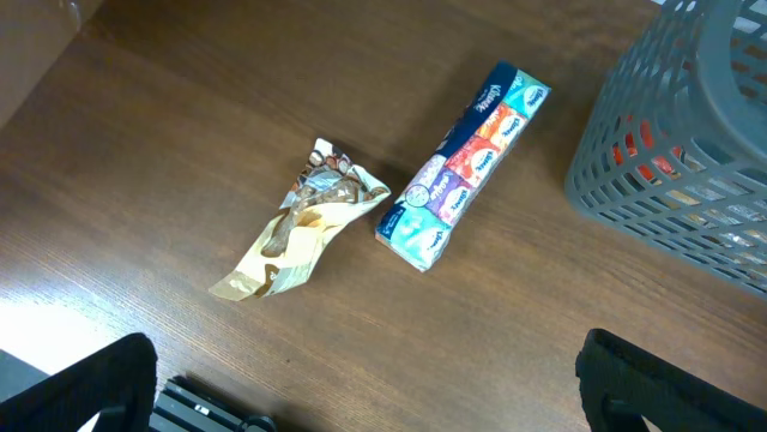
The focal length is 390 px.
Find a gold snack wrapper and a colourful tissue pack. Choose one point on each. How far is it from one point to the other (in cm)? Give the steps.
Gold snack wrapper: pixel (337, 192), depth ≈ 43.2 cm
Colourful tissue pack: pixel (416, 226), depth ≈ 41.9 cm
Offset across the image ≈ 9.4 cm
Depth offset = 43.2 - 41.9 = 1.3 cm
Distance = sqrt(offset across the image^2 + depth offset^2) = sqrt(9.4^2 + 1.3^2) = 9.5 cm
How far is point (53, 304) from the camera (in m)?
0.445
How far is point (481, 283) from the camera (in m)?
0.470
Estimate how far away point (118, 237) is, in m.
0.464
